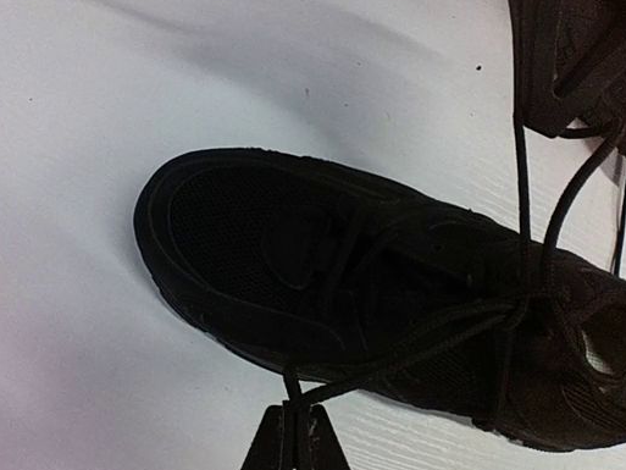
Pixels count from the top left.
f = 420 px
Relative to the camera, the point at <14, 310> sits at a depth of 18.9cm.
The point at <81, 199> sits 20.8cm from the camera.
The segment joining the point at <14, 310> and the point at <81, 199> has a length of 7.6cm.
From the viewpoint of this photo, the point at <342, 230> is 14.4cm away.
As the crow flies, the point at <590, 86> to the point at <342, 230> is 10.2cm.
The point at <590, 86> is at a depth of 11.5cm.
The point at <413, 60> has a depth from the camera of 25.1cm.
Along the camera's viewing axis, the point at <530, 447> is 20.0cm out.
